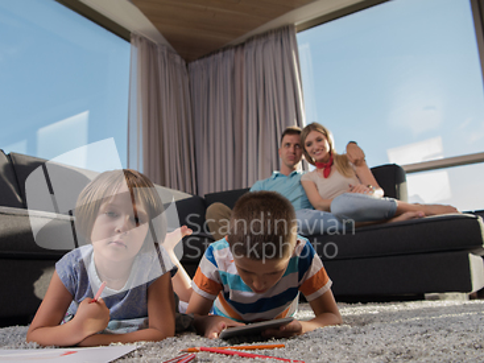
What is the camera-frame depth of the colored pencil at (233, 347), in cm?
66.7
